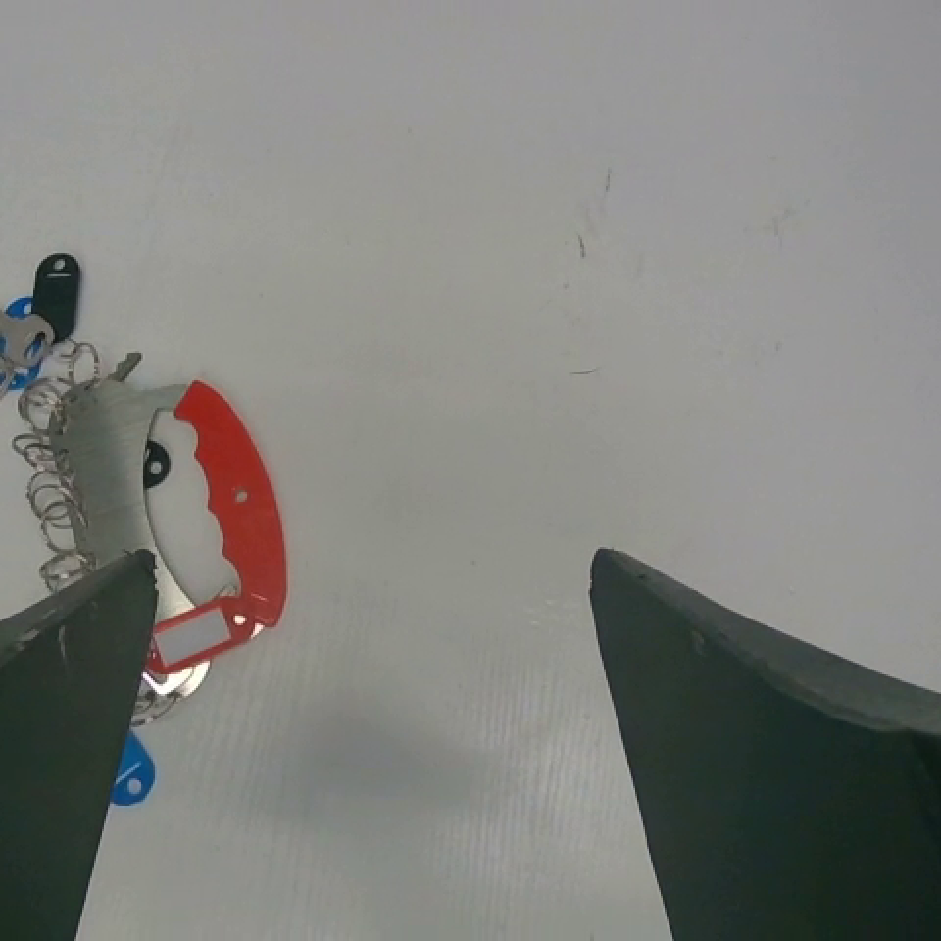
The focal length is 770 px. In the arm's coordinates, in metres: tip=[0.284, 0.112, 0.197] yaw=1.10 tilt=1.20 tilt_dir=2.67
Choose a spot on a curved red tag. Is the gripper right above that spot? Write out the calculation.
Curved red tag: at (236, 500)
Going straight down, the gripper lands at: (379, 659)
Gap right in the image: about -0.064 m
Gap up in the image: about 0.070 m
Image right, in the arm's axes = (cos(yaw), sin(yaw)) = (cos(1.10), sin(1.10)) = (0.454, 0.891)
Image up, in the arm's axes = (-sin(yaw), cos(yaw)) = (-0.891, 0.454)
Move = gap right * image right + gap up * image up = -0.064 * (0.454, 0.891) + 0.070 * (-0.891, 0.454) = (-0.091, -0.025) m
Target = tip + move = (0.284, 0.112) + (-0.091, -0.025) = (0.193, 0.087) m
Distance to move = sqrt((-0.091)^2 + (-0.025)^2) = 0.094 m
Lined up (within 0.02 m)? 0.094 >= 0.02, so no
